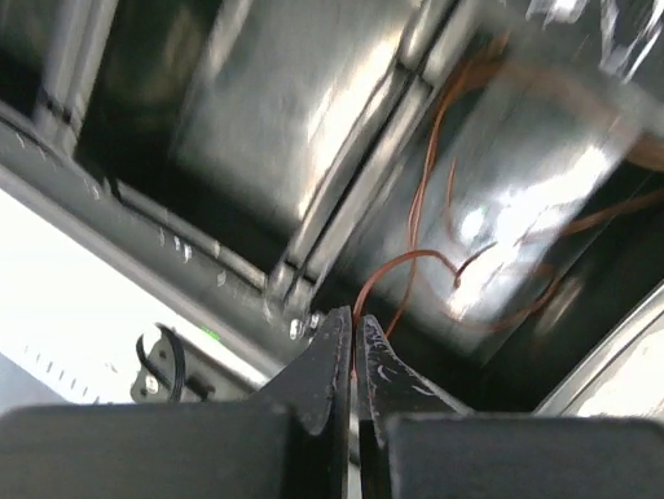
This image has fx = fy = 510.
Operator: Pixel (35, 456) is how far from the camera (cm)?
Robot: Close to 3.2 centimeters.
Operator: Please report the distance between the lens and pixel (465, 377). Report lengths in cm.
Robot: Looks like 27.0 centimeters.
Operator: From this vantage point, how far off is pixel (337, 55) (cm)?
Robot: Around 25.0 centimeters.
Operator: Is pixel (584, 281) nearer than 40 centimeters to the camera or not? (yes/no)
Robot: Yes.
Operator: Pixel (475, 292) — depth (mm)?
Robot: Somewhere near 270 millimeters.
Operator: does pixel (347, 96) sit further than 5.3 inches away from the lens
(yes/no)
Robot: Yes.
